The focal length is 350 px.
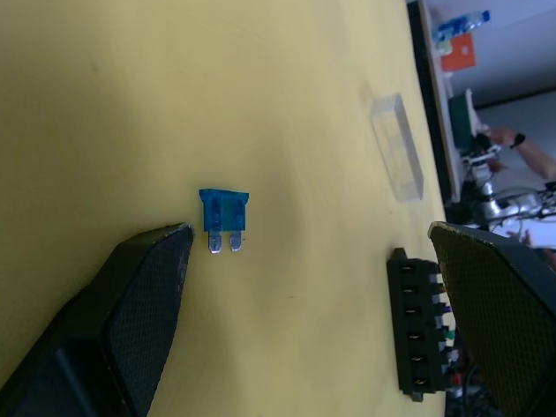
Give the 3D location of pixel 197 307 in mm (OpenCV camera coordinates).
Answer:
(-22, 27, 95)

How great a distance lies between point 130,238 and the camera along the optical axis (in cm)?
8.0

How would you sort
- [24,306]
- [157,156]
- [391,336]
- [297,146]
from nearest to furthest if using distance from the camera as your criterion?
[24,306] → [157,156] → [297,146] → [391,336]

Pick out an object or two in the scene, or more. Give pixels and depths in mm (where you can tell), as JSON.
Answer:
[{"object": "teal small fuse", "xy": [222, 216], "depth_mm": 105}, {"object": "clear cover", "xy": [397, 145]}]

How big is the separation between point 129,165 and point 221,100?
4.5 centimetres

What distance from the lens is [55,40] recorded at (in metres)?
0.07

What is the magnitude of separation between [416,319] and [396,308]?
1.5 cm

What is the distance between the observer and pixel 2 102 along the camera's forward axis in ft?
0.21

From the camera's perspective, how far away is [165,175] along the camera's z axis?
0.09m

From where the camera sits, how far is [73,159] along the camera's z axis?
0.07m

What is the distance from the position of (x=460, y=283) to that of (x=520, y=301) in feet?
0.07

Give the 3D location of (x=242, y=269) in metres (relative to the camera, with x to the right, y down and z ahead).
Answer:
(-0.011, 0.020, 0.113)

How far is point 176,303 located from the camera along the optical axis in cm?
8.1

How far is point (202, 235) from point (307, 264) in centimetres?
6.0

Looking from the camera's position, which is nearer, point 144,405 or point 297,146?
point 144,405

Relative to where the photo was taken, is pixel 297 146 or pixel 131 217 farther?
pixel 297 146

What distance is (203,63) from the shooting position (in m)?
0.11

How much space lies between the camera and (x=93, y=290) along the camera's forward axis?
0.205 feet
